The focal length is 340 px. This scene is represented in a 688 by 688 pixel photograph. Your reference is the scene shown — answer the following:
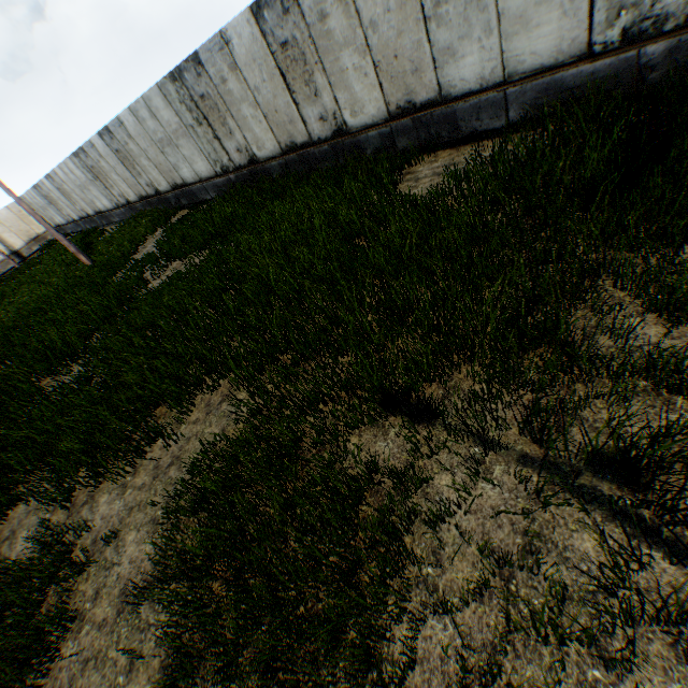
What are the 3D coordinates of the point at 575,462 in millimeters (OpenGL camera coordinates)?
(1741, -893, -2586)

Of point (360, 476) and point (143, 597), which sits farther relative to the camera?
point (143, 597)

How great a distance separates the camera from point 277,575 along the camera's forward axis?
286 cm

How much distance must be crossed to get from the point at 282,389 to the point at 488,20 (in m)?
6.75

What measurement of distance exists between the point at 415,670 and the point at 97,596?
11.1 feet

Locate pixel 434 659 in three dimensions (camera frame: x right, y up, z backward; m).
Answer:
(0.58, -2.01, -2.20)

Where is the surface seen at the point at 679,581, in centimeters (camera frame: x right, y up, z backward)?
(193, -136, -198)

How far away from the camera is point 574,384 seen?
2977 millimetres

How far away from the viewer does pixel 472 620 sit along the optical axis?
2.24 metres

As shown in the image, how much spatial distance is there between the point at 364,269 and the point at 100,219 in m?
24.2

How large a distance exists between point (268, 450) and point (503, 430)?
2.27 m

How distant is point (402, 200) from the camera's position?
21.0 ft

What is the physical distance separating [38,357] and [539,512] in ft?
37.5

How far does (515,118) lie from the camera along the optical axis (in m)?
6.39

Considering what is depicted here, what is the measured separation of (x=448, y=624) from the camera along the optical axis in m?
2.28

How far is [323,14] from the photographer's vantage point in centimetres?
676

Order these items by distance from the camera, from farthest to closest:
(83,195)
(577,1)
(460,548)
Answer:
(83,195) > (577,1) > (460,548)

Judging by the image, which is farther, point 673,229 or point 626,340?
point 673,229

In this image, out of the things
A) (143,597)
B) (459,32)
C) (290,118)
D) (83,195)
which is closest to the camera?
(143,597)

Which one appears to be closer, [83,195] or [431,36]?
[431,36]

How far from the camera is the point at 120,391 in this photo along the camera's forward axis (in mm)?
5801

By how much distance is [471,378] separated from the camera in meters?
3.44

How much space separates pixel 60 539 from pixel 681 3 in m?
10.5
